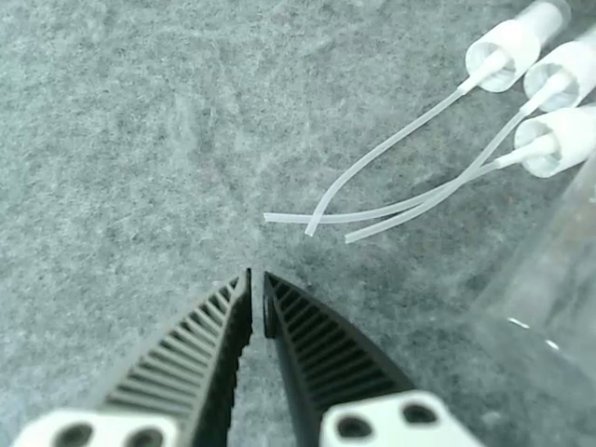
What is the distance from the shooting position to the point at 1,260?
0.172 m

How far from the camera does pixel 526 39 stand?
169 mm

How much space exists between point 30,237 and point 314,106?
0.427ft

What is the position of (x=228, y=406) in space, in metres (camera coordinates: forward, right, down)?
(0.106, -0.017, 0.045)

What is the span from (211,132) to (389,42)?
87 mm

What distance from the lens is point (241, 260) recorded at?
0.545 feet

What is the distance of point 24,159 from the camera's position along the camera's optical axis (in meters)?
0.182

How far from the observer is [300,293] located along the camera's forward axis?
123 mm

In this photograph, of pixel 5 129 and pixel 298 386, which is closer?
pixel 298 386

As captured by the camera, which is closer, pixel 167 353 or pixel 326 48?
pixel 167 353

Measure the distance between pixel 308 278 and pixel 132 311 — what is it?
0.070 meters

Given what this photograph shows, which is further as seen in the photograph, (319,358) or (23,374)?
(23,374)

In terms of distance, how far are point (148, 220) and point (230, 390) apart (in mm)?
90

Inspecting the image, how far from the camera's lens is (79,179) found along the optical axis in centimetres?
17.9

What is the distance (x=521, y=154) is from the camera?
0.538 feet

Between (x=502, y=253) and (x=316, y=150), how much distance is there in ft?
0.273

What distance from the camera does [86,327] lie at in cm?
16.4

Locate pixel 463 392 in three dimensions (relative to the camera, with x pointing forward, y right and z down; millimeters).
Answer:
(151, 59, 59)

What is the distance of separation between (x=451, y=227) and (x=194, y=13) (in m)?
0.149

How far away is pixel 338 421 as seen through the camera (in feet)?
0.244

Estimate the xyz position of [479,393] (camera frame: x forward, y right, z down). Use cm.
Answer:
(15.1, 6.5, 5.9)
